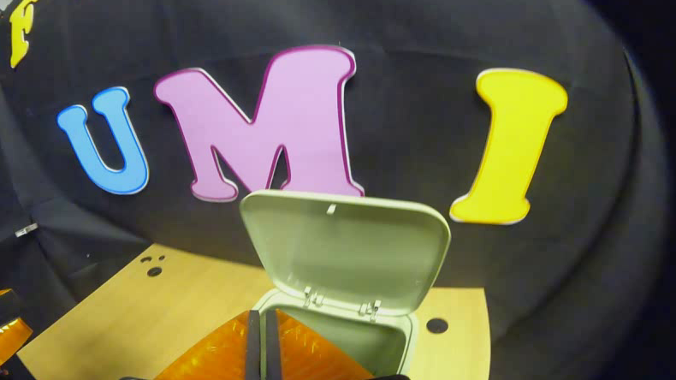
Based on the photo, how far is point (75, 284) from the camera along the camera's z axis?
680 millimetres

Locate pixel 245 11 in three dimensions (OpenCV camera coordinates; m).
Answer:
(-0.107, -0.290, 0.303)

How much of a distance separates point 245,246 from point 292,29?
0.567 metres

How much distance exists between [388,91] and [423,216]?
0.228 meters

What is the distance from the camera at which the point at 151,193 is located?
0.572 m

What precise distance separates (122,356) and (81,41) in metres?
0.835

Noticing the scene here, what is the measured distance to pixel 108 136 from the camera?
462mm

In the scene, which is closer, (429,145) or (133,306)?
(429,145)

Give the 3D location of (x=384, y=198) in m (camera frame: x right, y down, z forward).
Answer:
(0.078, 0.014, 0.457)

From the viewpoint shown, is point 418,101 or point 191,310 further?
point 191,310

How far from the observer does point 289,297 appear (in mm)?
335

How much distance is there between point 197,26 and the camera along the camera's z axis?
0.319 meters

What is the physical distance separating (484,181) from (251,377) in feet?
1.401

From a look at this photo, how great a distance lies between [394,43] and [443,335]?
2.044 feet

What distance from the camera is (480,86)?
12.43 inches

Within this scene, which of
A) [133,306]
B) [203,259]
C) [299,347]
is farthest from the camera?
[203,259]

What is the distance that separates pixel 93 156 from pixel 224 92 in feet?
1.494

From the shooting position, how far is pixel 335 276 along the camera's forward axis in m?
0.282

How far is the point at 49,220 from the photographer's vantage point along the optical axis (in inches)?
23.71

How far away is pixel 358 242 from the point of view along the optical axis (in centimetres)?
23.6

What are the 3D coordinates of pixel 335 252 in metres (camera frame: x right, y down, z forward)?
(0.000, 0.066, 0.255)

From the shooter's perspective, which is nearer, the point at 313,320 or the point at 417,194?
the point at 313,320

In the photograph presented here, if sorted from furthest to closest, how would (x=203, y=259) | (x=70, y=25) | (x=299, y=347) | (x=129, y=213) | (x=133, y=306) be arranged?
1. (x=203, y=259)
2. (x=129, y=213)
3. (x=133, y=306)
4. (x=70, y=25)
5. (x=299, y=347)
